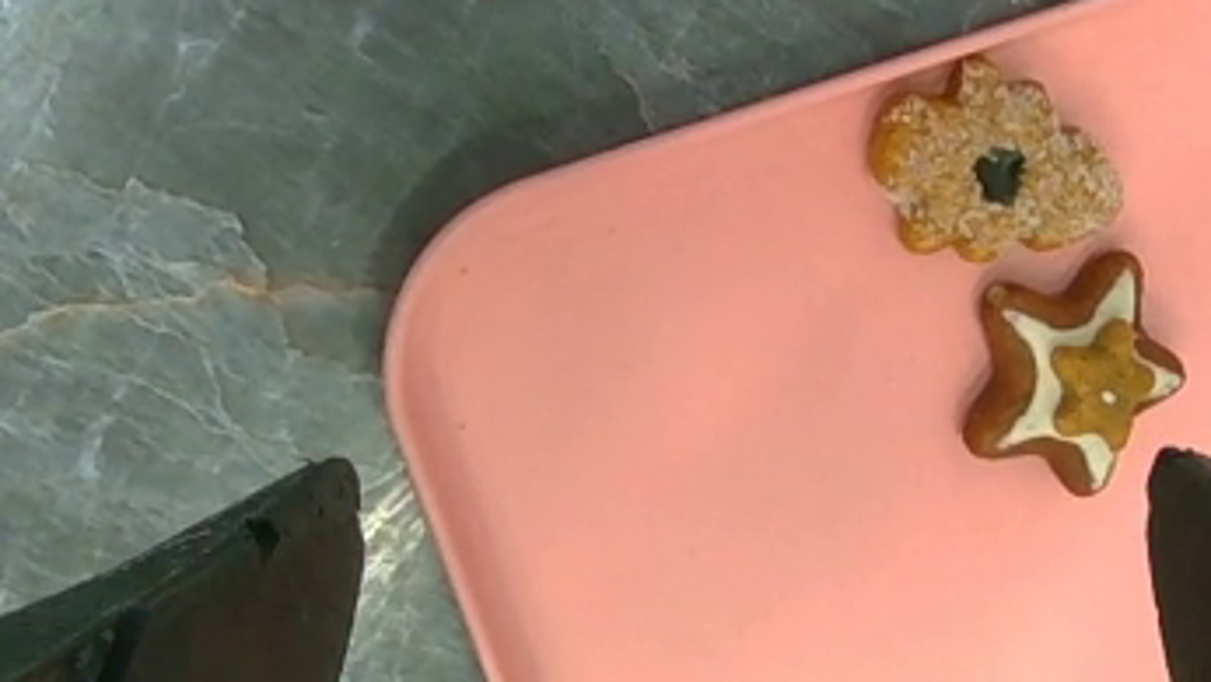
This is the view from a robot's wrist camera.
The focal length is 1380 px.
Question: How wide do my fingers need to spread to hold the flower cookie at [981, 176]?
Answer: ~38 mm

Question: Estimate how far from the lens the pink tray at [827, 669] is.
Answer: ~290 mm

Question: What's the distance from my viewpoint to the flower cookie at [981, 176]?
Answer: ~264 mm

